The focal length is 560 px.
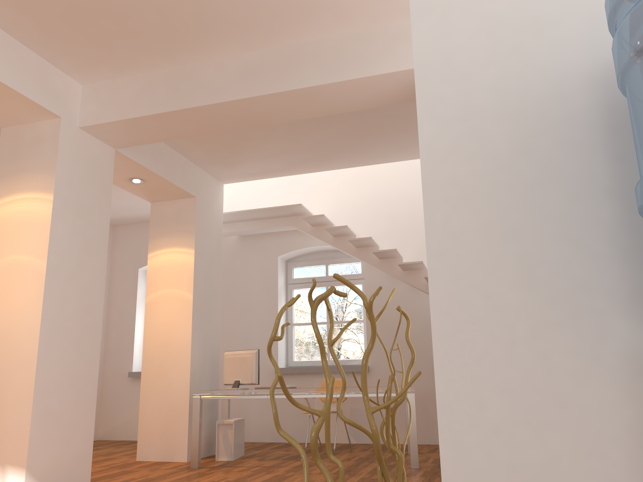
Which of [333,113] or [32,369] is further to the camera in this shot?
[333,113]

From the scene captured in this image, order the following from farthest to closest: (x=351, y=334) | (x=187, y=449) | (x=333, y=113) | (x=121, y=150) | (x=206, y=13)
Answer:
(x=351, y=334), (x=187, y=449), (x=121, y=150), (x=333, y=113), (x=206, y=13)

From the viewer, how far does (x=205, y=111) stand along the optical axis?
457 centimetres

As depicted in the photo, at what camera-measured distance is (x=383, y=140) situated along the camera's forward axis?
20.2 feet

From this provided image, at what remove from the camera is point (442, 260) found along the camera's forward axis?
1.18 meters

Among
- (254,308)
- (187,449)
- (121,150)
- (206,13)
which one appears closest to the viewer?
(206,13)

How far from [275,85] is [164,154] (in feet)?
7.41

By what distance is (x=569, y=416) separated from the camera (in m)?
1.04

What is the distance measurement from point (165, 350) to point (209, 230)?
155cm

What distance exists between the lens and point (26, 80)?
4.29 m

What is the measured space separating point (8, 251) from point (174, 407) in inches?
102

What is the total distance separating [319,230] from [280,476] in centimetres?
339

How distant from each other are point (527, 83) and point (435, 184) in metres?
0.30

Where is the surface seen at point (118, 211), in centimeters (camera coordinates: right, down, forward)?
(-310, -46, 851)

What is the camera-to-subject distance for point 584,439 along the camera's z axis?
1.03 m

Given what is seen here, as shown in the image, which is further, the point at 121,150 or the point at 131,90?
the point at 121,150

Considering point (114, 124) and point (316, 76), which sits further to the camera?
point (114, 124)

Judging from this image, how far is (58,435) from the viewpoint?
4.29 meters

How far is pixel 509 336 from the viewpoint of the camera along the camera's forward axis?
1.11 m

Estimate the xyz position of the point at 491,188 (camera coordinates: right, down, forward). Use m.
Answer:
(0.36, -0.11, 1.18)

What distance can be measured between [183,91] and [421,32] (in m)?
3.60

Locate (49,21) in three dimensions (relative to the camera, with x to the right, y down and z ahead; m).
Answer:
(-1.96, -1.59, 4.03)

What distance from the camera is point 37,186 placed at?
453cm
